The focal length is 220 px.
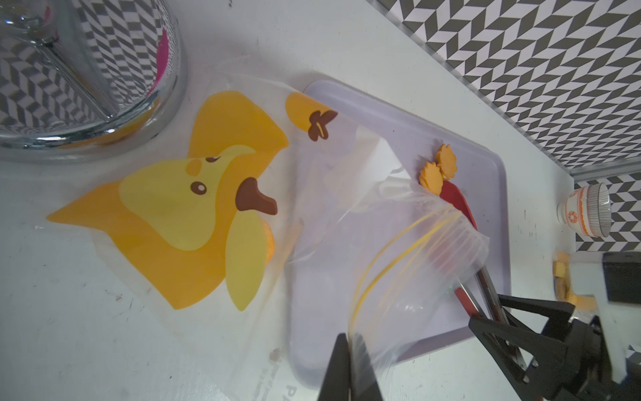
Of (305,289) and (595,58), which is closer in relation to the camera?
(305,289)

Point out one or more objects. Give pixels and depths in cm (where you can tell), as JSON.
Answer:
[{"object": "clear resealable bag", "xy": [399, 277]}, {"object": "cookies", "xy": [434, 170], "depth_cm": 31.0}]

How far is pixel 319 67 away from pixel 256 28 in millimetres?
67

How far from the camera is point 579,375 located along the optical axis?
7.28 inches

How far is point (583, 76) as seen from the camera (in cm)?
36.9

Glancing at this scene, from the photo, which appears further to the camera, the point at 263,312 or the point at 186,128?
the point at 263,312

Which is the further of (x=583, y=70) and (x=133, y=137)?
(x=583, y=70)

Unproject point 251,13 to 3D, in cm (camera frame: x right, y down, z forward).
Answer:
(-7.5, -16.8, 20.6)

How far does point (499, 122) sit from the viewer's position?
43.9 cm

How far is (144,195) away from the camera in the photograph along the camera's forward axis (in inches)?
6.01

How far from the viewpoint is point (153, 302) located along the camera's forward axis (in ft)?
0.502

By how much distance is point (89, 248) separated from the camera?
0.139 metres

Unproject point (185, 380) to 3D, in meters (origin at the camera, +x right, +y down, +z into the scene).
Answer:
(-0.106, 0.114, 0.159)

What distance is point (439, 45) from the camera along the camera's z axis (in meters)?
0.347

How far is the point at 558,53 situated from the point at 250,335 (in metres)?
0.541

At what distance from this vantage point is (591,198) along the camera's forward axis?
521 mm

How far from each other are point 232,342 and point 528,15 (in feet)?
1.634

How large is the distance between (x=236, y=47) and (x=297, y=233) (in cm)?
16.2
